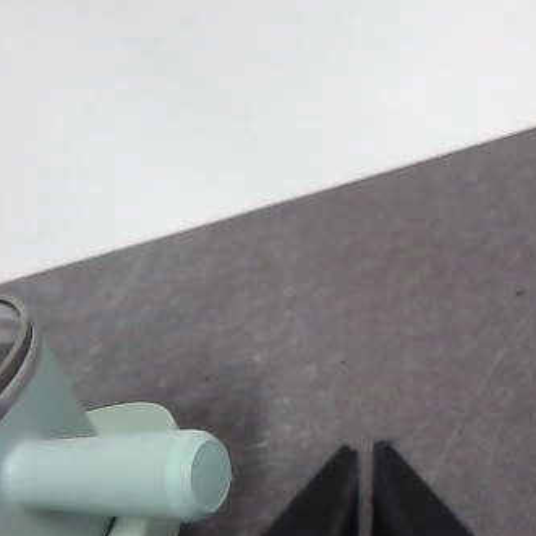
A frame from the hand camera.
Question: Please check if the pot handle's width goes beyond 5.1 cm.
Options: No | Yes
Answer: No

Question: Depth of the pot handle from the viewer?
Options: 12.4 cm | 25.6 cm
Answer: 25.6 cm

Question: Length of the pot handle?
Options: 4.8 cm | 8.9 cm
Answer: 8.9 cm

